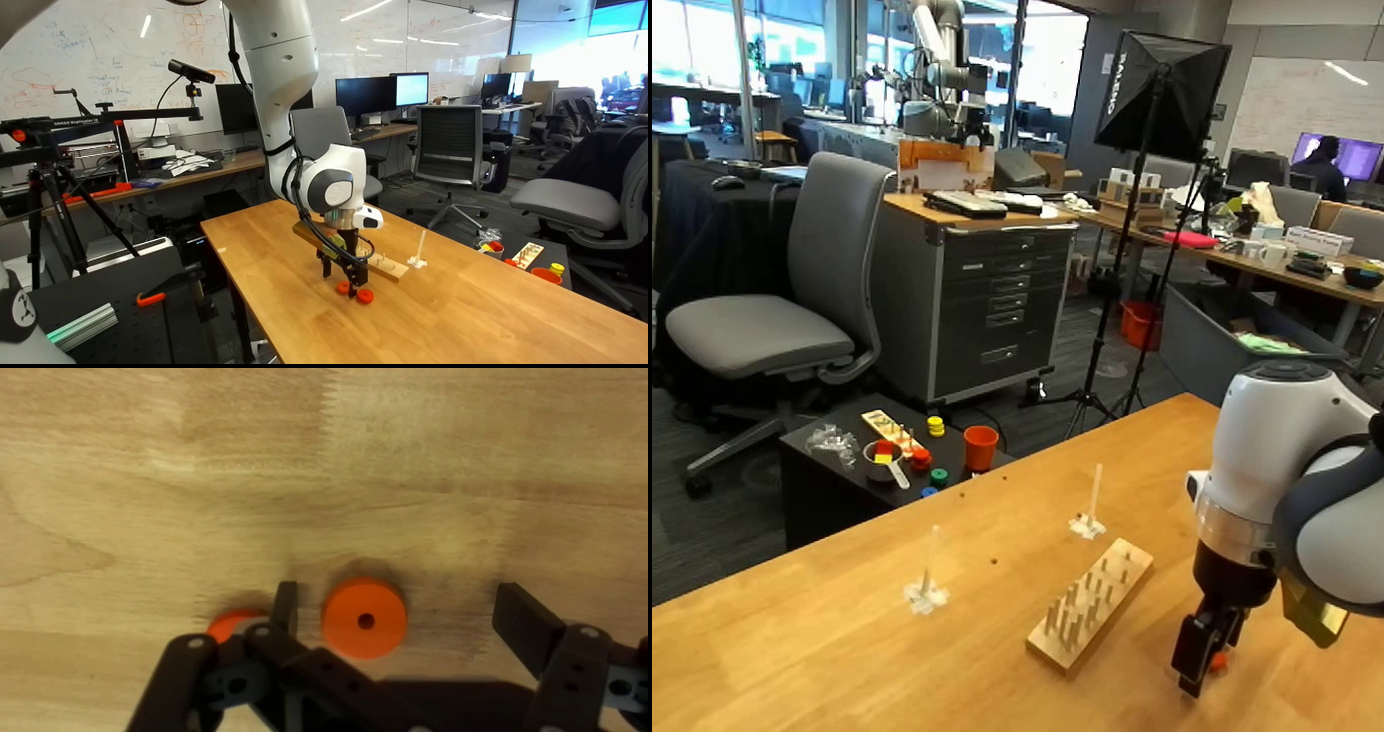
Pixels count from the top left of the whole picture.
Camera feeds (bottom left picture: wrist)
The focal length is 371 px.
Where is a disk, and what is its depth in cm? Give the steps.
Location: (364, 642)
Endpoints: (322, 618), (407, 618)
Size in the image = 407 - 322 = 85 px
Actual size ≈ 3.6 cm
Depth = focal length · actual size / size in the image = 371 · 3.6 / 85 = 15.7 cm
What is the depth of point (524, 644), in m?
0.136
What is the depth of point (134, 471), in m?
0.149
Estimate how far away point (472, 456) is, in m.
0.149
